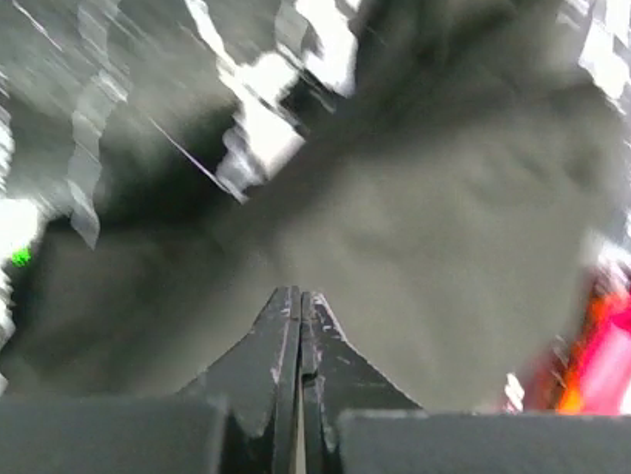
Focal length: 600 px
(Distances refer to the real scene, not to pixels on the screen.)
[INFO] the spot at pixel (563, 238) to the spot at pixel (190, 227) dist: 6 inches
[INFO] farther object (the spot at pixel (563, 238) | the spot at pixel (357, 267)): The spot at pixel (563, 238)
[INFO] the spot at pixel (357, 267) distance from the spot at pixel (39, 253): 4 inches
